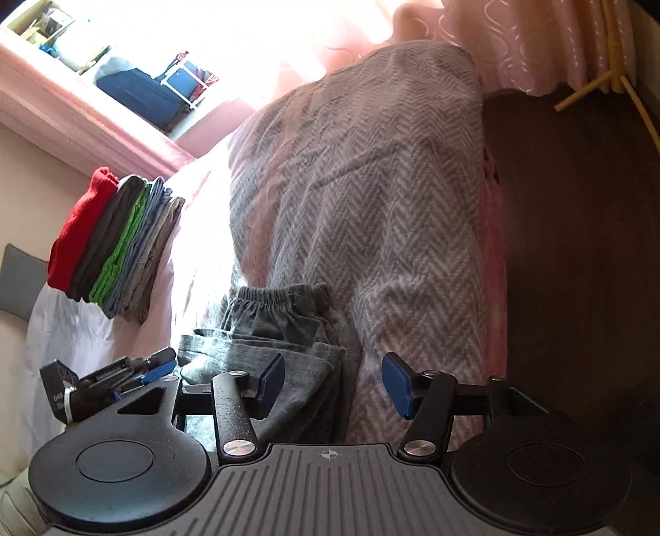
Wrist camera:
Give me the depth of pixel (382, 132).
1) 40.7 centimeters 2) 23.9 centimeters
2
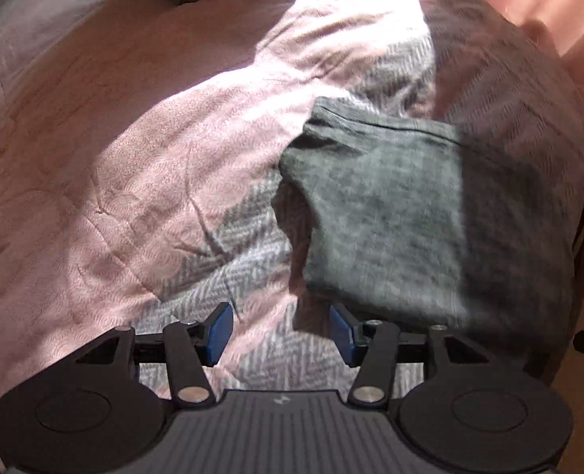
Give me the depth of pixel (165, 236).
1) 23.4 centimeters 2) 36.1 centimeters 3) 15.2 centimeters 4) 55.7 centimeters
1
